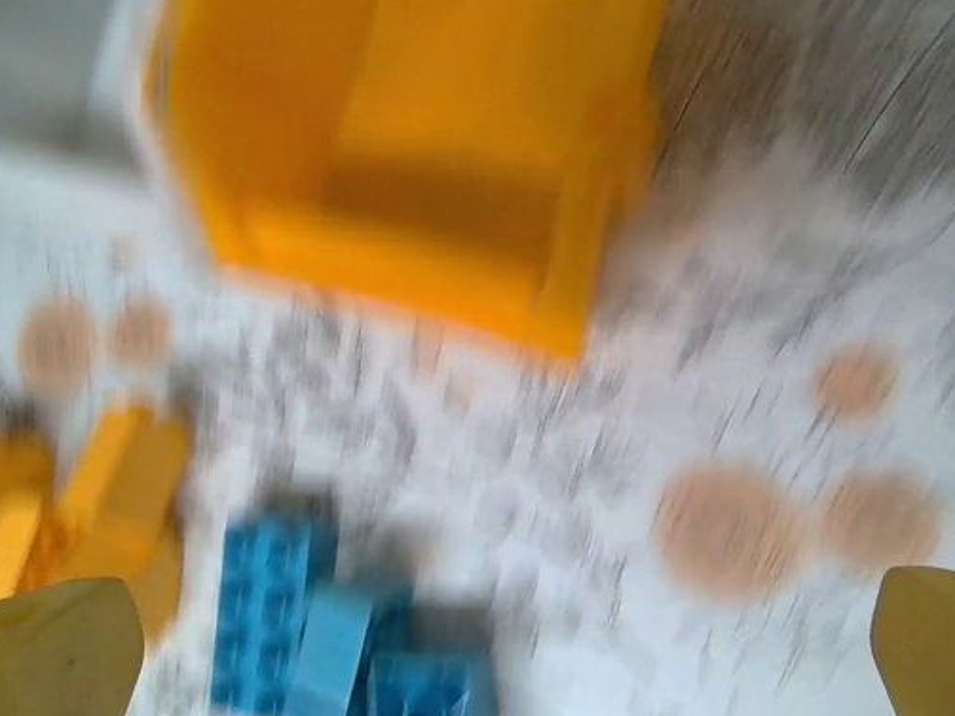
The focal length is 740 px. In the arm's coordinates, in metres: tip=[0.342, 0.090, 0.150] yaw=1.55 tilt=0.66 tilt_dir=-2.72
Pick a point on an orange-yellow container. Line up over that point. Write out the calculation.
Orange-yellow container: pixel (435, 78)
Going straight down, the gripper lands at: (646, 504)
Offset right in the picture ~ -0.061 m
Offset up in the picture ~ 0.140 m
Picture right, in the arm's axes = (cos(yaw), sin(yaw)) = (cos(1.55), sin(1.55)) = (0.021, 1.000)
Picture up, in the arm's axes = (-sin(yaw), cos(yaw)) = (-1.000, 0.021)
Move = offset right * picture right + offset up * picture up = -0.061 * (0.021, 1.000) + 0.140 * (-1.000, 0.021) = (-0.141, -0.058) m
New position = tip + move = (0.342, 0.090) + (-0.141, -0.058) = (0.201, 0.032) m
Distance to move = sqrt((-0.141)**2 + (-0.058)**2) = 0.152 m
Lined up before the move (within 0.02 m)? 0.152 >= 0.02, so no
